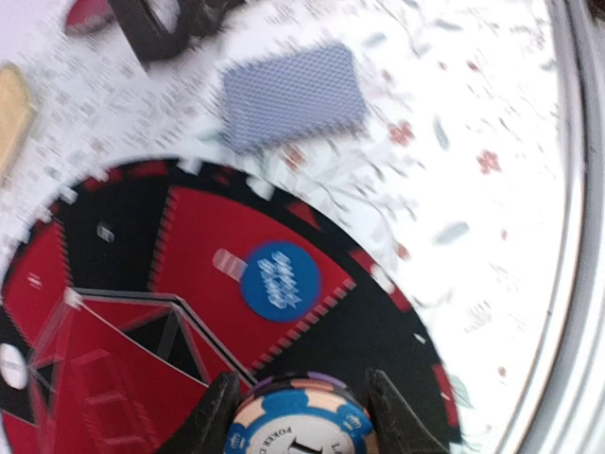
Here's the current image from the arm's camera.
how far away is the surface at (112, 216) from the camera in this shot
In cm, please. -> Roughly 22.7 cm.
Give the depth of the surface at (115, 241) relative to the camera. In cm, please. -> Approximately 22.2 cm.
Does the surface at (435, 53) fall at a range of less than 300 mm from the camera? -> yes
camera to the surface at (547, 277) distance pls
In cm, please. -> About 16.6 cm.
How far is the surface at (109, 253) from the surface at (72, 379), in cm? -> About 12.2 cm, straight-line.
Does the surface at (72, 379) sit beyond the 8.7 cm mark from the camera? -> yes
